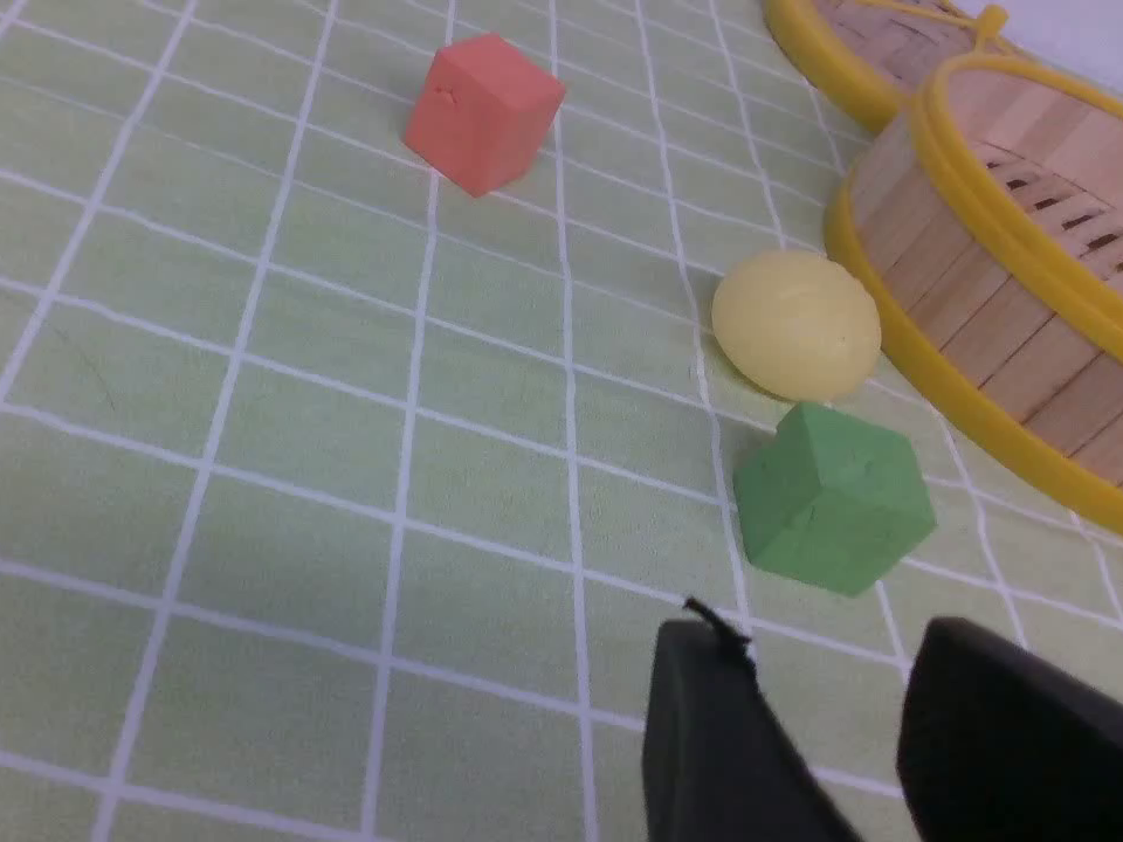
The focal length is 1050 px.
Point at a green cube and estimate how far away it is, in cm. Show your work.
Position in the image: (829, 487)
Endpoints: (738, 469), (928, 533)
Size in the image = √((928 − 738)² + (533 − 469)²) = 200 px
Physical size ≈ 5.2 cm
Depth = focal length × physical size / size in the image = 1050 × 5.2 / 200 = 27.3 cm
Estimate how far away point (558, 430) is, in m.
0.297
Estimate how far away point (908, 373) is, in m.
0.381
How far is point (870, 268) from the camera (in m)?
0.397
